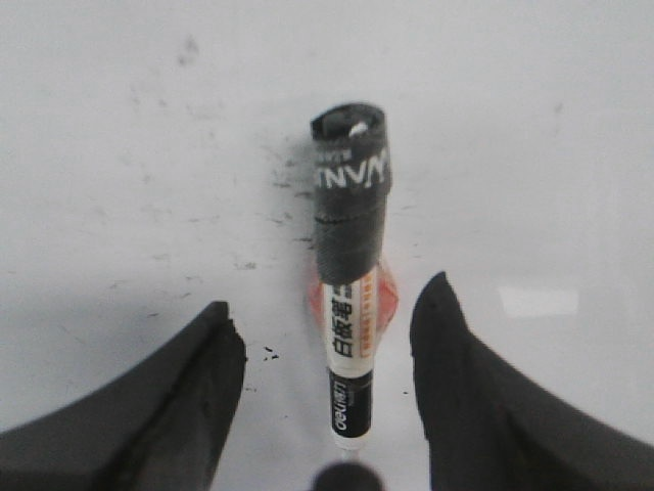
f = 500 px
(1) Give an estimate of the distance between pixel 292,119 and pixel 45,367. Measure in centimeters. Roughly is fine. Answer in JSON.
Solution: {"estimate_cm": 14}
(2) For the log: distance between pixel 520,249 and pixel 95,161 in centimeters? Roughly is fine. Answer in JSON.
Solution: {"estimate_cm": 14}
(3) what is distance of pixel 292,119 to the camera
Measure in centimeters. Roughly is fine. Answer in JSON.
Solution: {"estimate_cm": 15}
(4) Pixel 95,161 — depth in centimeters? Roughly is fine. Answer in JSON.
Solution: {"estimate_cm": 16}
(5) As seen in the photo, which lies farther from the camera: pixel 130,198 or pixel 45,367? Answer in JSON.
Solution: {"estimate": "pixel 45,367"}
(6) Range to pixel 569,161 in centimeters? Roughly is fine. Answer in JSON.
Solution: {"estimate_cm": 16}
